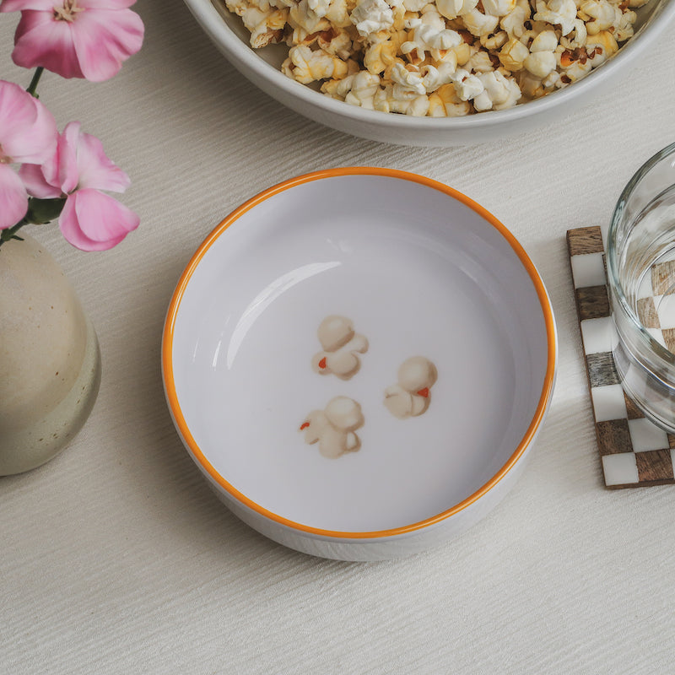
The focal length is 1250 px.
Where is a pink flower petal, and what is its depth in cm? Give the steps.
Position in the image: (95, 220)
Edges: (59, 217), (137, 225)
Apparent span = sqrt((137 - 59)**2 + (225 - 217)**2) = 78 px
True span ~ 2.3 cm
Distance from the camera = focal length * true span / apparent span = 1250 * 2.3 / 78 = 36.9 cm
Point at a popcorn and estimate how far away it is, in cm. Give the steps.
Position in the image: (312, 65)
Edges: (282, 63), (348, 68)
Apparent span = sqrt((348 - 282)**2 + (68 - 63)**2) = 66 px
True span ~ 2.9 cm
Distance from the camera = focal length * true span / apparent span = 1250 * 2.9 / 66 = 54.9 cm
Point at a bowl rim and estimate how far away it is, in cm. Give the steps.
Position in the image: (296, 183)
Edges: (161, 355), (556, 342)
Apparent span = sqrt((556 - 161)**2 + (355 - 342)**2) = 395 px
True span ~ 16.8 cm
Distance from the camera = focal length * true span / apparent span = 1250 * 16.8 / 395 = 53.2 cm
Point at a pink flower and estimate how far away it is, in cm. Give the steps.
Position in the image: (83, 191)
Edges: (59, 137), (113, 245)
Apparent span = sqrt((113 - 59)**2 + (245 - 137)**2) = 121 px
True span ~ 3.6 cm
Distance from the camera = focal length * true span / apparent span = 1250 * 3.6 / 121 = 37.2 cm
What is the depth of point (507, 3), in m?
0.542
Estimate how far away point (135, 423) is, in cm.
57.0
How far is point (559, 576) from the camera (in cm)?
54.7
